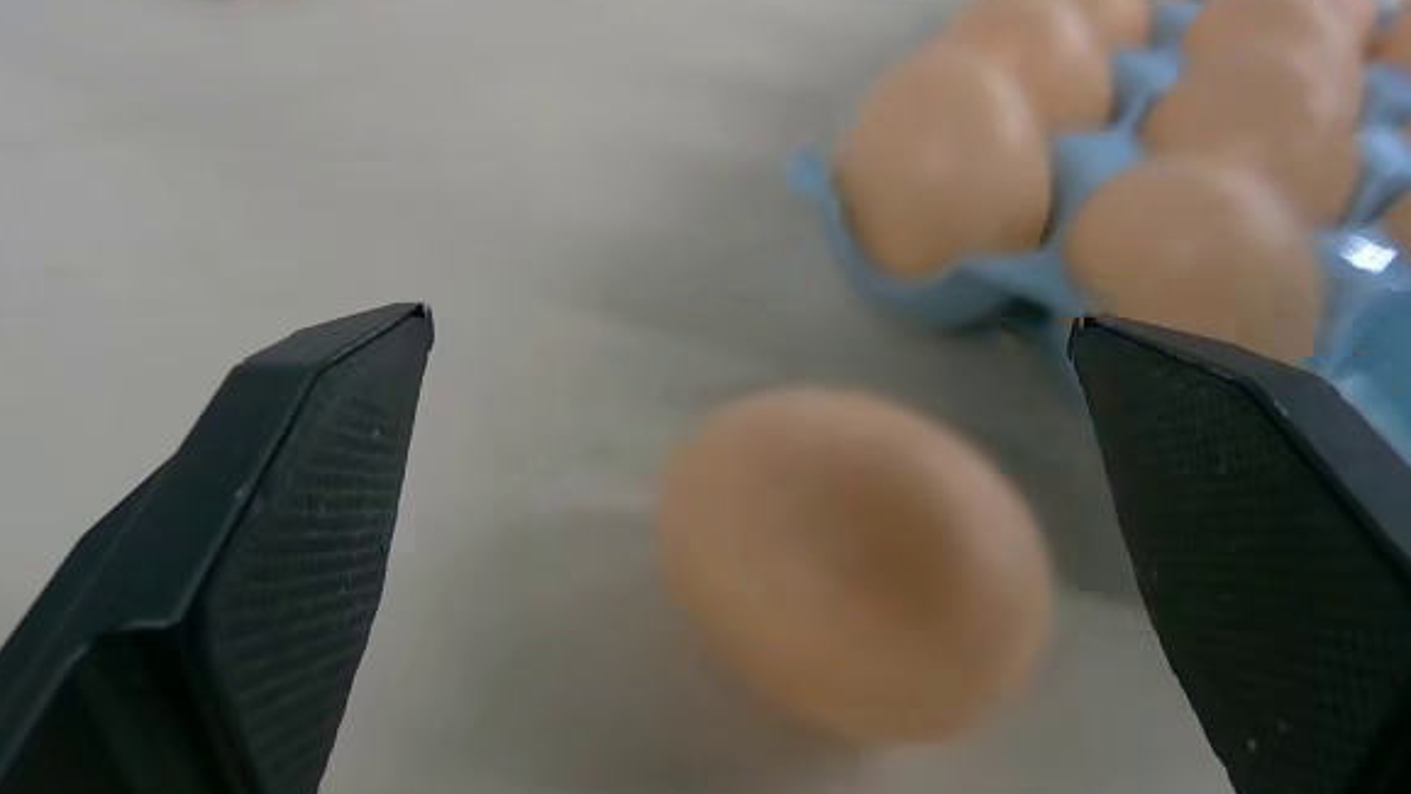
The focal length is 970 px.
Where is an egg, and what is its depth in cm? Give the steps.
Pixel: (858, 563)
Endpoints: (712, 415), (995, 699)
Size in pixels = sqrt((995 - 712)^2 + (699 - 415)^2) = 401 px
True size ≈ 4.5 cm
Distance from the camera = focal length * true size / size in pixels = 970 * 4.5 / 401 = 10.9 cm
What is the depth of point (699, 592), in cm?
10.5
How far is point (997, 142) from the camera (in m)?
0.168
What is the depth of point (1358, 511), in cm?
6.1
